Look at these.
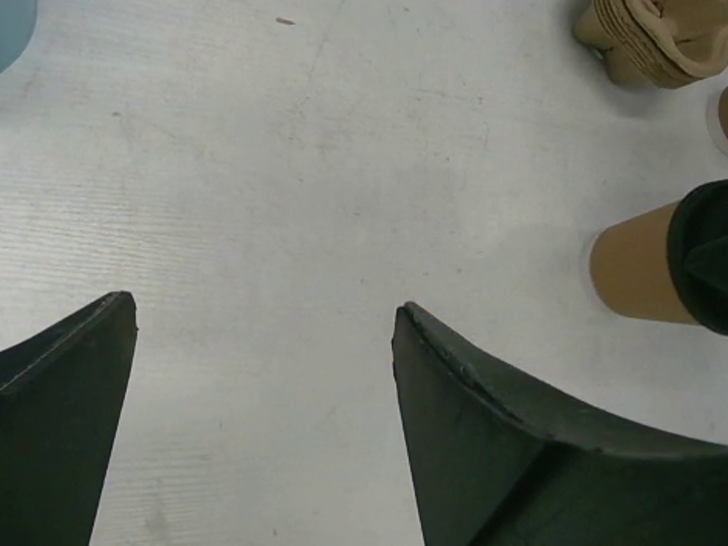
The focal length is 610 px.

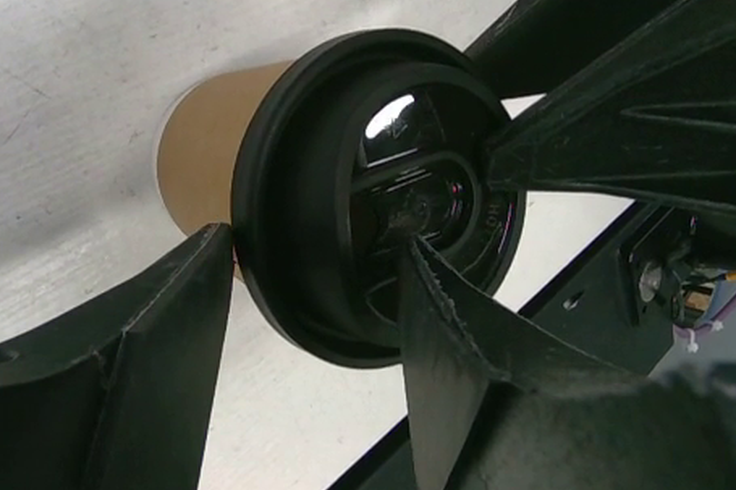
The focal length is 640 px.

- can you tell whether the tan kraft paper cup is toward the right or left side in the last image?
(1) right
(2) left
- 2
